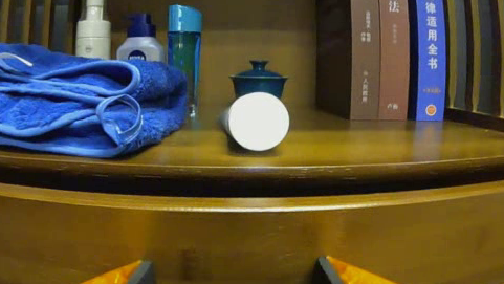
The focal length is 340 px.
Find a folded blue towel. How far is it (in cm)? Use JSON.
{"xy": [49, 104], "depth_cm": 18.8}
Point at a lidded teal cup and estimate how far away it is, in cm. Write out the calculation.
Pixel: (259, 79)
Endpoints: (231, 79), (286, 79)
Apparent span = 286 - 231 = 55 px
Physical span ≈ 6.7 cm
Depth = focal length * physical span / apparent span = 340 * 6.7 / 55 = 41.4 cm
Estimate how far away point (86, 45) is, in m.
0.371
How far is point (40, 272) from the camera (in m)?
0.140
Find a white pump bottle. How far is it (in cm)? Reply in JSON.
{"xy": [92, 22], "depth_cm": 37.1}
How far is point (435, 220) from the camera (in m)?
0.140
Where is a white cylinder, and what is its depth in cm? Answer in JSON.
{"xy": [256, 121], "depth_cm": 21.5}
